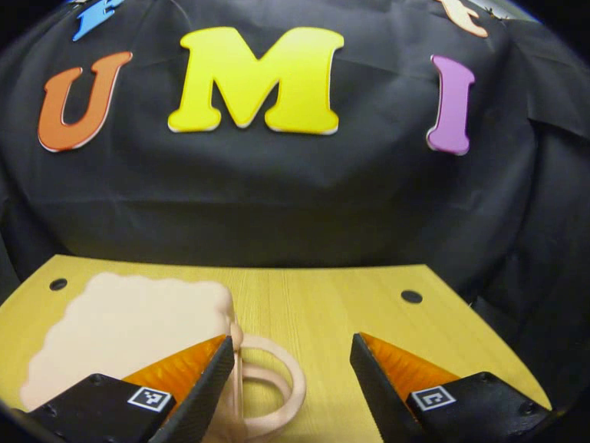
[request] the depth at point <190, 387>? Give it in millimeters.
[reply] 70 millimeters
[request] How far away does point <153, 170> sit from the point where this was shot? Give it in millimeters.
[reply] 421 millimeters
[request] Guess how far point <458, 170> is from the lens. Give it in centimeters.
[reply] 47.8 centimeters
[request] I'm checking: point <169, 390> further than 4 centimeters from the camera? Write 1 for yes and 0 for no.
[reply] 1
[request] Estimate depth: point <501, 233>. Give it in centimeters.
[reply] 57.3 centimeters
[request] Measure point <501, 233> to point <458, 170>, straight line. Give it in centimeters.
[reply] 33.8 centimeters
